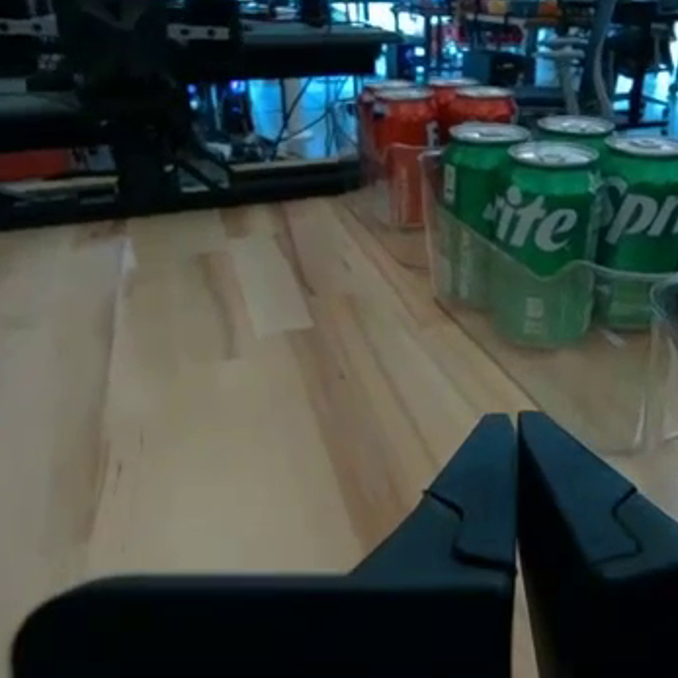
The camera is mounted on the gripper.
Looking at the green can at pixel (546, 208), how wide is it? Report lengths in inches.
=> 2.4 in
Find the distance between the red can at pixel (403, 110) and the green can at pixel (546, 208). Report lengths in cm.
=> 26.7 cm
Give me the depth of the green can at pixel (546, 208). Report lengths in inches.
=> 14.9 in
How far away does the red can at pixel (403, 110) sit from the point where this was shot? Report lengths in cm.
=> 59.1 cm
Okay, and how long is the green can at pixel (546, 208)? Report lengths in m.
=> 0.128 m
